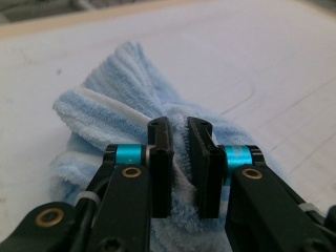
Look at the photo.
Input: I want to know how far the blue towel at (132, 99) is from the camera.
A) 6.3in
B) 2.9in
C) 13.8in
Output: A
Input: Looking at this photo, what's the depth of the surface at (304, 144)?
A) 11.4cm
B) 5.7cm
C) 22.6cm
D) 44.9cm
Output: C
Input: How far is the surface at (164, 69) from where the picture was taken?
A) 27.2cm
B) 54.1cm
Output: A
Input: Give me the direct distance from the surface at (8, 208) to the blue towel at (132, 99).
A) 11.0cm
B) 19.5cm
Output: A
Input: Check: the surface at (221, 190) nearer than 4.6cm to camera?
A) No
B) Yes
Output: A
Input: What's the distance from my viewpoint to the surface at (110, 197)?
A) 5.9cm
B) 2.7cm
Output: A
